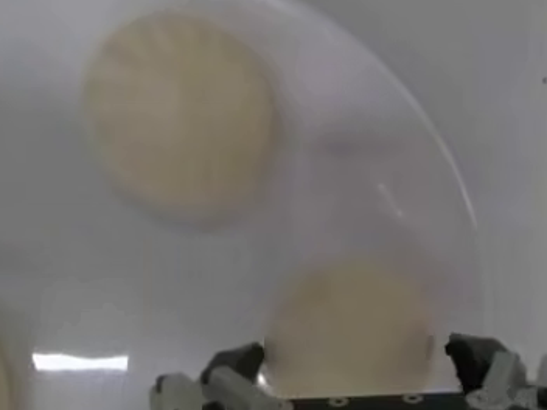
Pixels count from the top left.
Depth to the surface at (512,239), please. Measure in cm. Leave out the unit.
Answer: 27.8
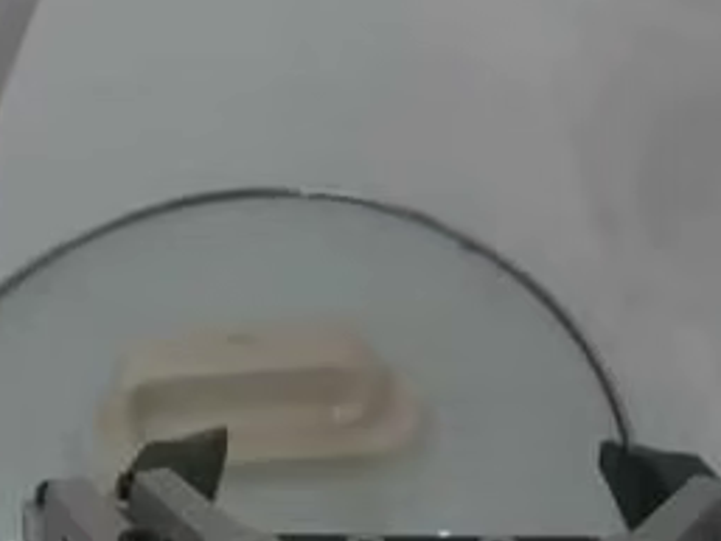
Depth to the surface at (99,121), please. Measure in cm. Leave out the unit.
Answer: 47.3
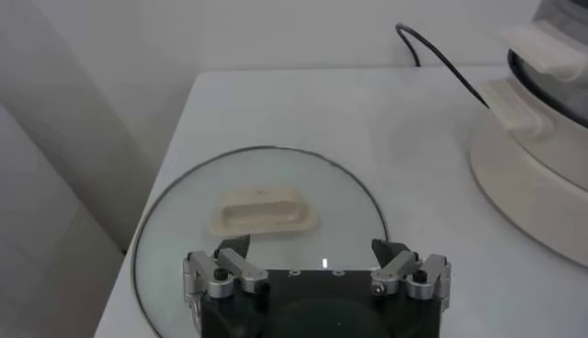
Depth to the surface at (492,23), please. Measure in cm. Leave out the unit.
Answer: 56.5
